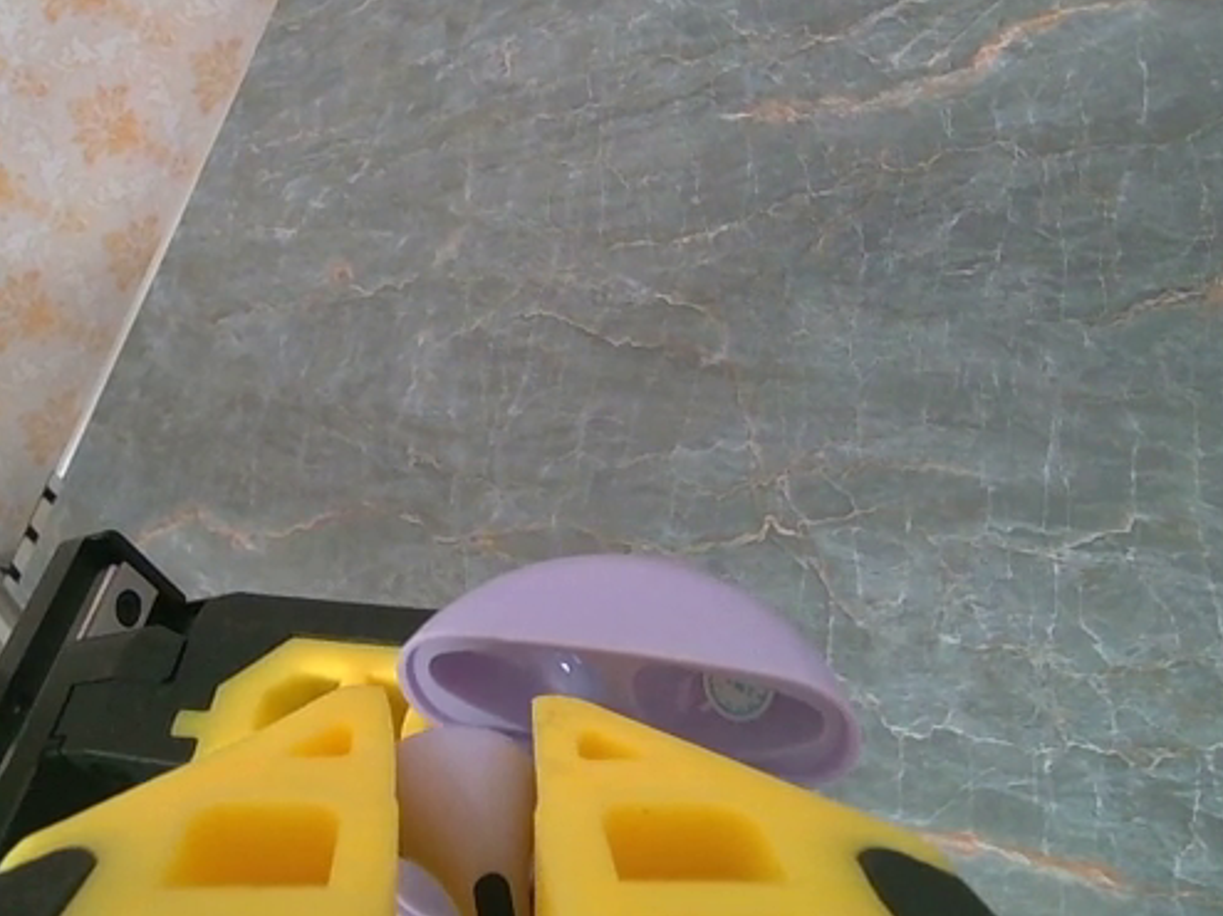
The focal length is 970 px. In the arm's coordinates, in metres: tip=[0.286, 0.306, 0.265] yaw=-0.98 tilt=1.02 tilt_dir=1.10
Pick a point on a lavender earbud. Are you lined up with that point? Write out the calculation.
Lavender earbud: pixel (469, 882)
Going straight down, the gripper lands at: (1009, 761)
Gap right in the image ~ 0.009 m (measured in the arm's xy plane; from this camera angle, the point appears left of the landing spot)
Gap up in the image ~ -0.011 m
Image right, in the arm's axes = (cos(yaw), sin(yaw)) = (cos(-0.98), sin(-0.98)) = (0.557, -0.830)
Image up, in the arm's axes = (-sin(yaw), cos(yaw)) = (0.830, 0.557)
Move = gap right * image right + gap up * image up = 0.009 * (0.557, -0.830) + (-0.011) * (0.830, 0.557) = (-0.004, -0.014) m
Target = tip + move = (0.286, 0.306) + (-0.004, -0.014) = (0.282, 0.292) m
Length of the move = sqrt((-0.004)**2 + (-0.014)**2) = 0.015 m
Lined up (within 0.02 m)? 0.015 < 0.02, so yes
